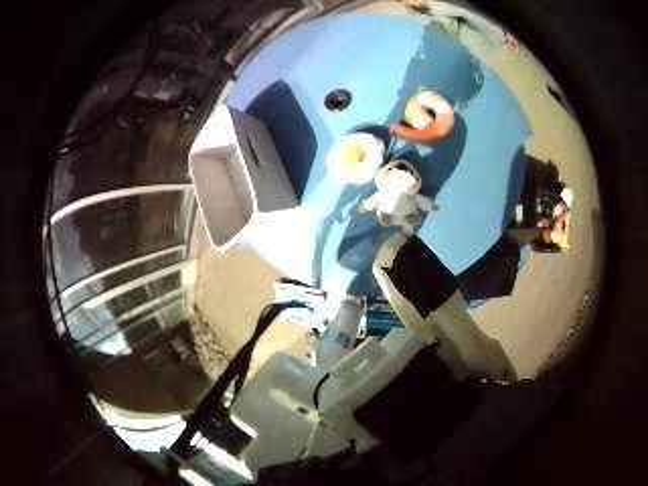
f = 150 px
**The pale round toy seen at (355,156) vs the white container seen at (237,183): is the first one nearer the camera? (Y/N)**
Y

